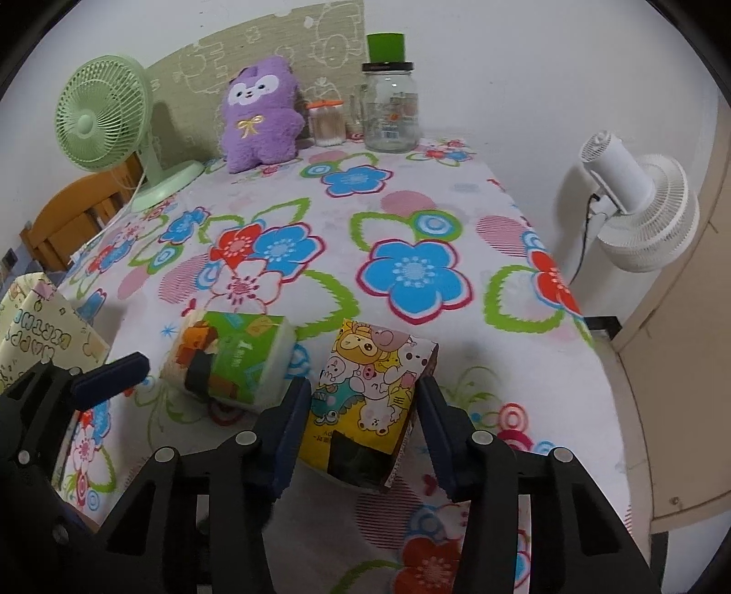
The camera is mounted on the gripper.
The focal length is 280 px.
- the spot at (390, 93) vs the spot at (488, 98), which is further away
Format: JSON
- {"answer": "spot at (488, 98)"}
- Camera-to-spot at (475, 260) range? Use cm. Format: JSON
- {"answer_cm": 20.2}
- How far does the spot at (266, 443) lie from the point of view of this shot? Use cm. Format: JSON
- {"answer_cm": 7.6}
